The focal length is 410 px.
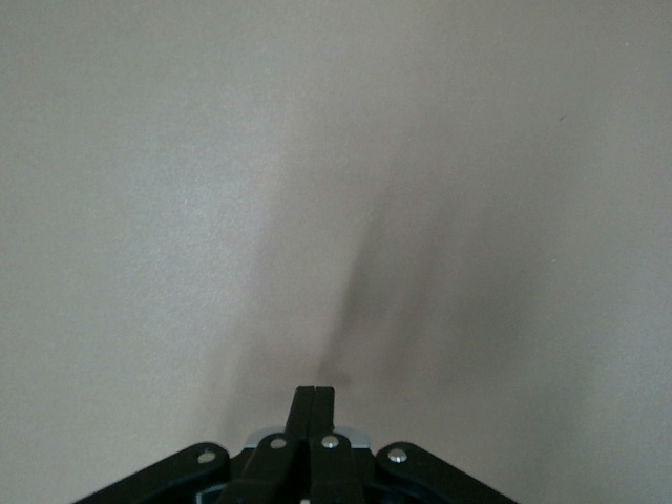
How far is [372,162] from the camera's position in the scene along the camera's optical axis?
17.0 centimetres

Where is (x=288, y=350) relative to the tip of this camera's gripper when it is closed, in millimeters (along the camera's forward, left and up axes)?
(9, 11, 23)

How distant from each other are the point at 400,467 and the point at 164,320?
11.3cm

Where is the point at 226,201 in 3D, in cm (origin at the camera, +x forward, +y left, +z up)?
(16.7, 4.6, 2.3)

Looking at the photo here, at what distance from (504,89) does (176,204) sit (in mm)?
145

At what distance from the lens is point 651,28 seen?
17.3 cm

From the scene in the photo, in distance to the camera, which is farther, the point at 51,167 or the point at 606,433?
the point at 606,433

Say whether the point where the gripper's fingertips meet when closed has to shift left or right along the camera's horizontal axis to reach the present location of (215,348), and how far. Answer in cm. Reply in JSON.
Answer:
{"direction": "left", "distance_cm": 4.2}

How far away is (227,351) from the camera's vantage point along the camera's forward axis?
171 mm

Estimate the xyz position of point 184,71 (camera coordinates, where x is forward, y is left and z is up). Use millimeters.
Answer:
(163, 63, 74)

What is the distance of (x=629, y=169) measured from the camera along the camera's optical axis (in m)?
0.177

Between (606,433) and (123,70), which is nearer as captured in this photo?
(123,70)

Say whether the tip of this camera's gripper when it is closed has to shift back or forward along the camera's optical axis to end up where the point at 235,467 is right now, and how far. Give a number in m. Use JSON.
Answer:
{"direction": "back", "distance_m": 0.051}

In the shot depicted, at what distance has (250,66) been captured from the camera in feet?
0.539

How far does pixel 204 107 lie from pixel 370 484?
5.82 inches

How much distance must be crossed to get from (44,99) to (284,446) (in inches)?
6.34

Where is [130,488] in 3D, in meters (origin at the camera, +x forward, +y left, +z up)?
(0.097, 0.050, -0.056)

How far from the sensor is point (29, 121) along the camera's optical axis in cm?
16.0

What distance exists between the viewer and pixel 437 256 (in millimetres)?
174

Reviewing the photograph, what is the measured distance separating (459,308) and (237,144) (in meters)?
0.116

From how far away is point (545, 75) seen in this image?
0.172 m

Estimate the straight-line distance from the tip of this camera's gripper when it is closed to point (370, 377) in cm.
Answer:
2.8

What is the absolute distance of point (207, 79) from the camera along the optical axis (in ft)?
0.537

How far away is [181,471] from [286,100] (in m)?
0.136
